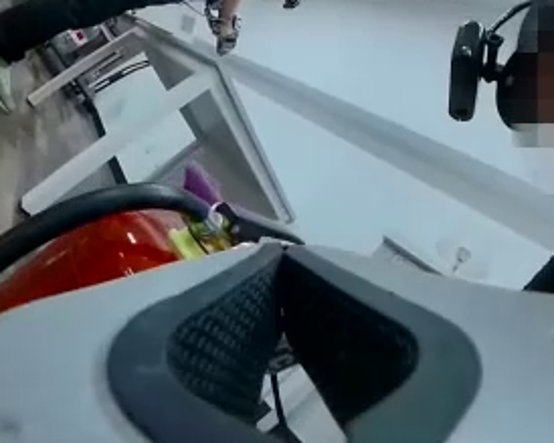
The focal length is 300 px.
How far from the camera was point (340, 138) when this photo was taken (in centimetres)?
177.0

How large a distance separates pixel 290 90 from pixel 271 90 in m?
0.176

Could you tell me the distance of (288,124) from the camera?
1.955 metres

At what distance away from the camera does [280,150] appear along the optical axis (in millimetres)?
1853

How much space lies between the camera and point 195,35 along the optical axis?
2.817 m

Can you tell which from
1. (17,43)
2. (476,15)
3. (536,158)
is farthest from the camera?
(476,15)

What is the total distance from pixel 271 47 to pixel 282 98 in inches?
22.55

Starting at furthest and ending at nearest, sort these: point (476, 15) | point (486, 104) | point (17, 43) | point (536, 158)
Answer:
1. point (476, 15)
2. point (486, 104)
3. point (536, 158)
4. point (17, 43)

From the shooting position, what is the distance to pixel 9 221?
26.37 inches

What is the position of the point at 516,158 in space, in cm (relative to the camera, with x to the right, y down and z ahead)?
(111.5, -20.4, 121.8)

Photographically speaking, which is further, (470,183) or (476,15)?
(476,15)

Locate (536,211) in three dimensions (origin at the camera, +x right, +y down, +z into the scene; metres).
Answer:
(1.165, 0.050, 1.199)

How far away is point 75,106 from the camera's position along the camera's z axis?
7.577ft

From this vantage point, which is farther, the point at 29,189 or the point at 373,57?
the point at 373,57

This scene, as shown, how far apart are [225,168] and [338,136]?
720mm

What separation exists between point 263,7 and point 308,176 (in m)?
2.354

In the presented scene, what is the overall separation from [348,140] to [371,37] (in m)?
0.976

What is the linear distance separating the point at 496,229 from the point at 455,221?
0.184 metres

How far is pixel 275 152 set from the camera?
1858mm

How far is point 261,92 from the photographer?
220.7 centimetres

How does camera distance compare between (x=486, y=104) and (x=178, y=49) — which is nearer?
(x=178, y=49)

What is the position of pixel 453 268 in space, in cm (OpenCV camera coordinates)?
(72.3, 23.3, 124.6)

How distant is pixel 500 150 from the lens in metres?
1.264
